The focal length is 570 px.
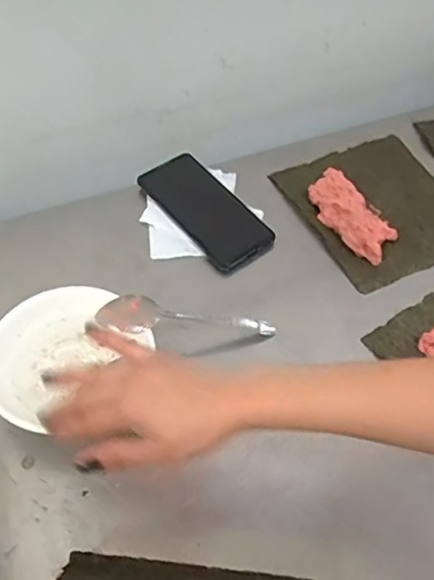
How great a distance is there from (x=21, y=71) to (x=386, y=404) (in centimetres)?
52.4

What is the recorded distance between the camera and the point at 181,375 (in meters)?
0.393

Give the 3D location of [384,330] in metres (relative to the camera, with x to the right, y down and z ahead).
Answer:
(0.167, 0.040, 0.568)

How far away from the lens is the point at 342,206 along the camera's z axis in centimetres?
62.6

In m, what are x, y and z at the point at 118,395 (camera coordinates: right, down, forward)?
(-0.069, 0.073, 0.393)

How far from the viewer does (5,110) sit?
0.646 meters

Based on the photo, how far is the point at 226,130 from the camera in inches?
29.13

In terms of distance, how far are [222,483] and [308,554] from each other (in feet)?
0.295

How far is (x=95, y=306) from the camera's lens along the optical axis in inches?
21.33

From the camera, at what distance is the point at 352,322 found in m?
0.579

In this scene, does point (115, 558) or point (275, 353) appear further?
point (275, 353)

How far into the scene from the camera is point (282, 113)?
2.449 feet

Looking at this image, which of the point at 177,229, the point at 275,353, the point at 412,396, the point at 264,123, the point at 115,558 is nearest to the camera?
the point at 412,396

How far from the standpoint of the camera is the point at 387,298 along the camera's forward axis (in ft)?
1.937

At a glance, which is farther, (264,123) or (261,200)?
(264,123)

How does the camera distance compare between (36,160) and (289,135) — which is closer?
(36,160)

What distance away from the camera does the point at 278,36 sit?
0.670 metres

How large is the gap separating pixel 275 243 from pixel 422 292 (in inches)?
6.40

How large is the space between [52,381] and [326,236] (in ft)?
1.133

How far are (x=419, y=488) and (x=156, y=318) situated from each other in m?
0.269

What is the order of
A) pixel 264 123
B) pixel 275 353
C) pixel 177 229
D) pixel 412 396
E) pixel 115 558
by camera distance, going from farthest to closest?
pixel 264 123
pixel 177 229
pixel 275 353
pixel 115 558
pixel 412 396

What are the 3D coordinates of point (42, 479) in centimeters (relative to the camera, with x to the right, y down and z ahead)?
(-14.7, 16.0, 47.2)

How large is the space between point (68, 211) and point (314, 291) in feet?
0.962
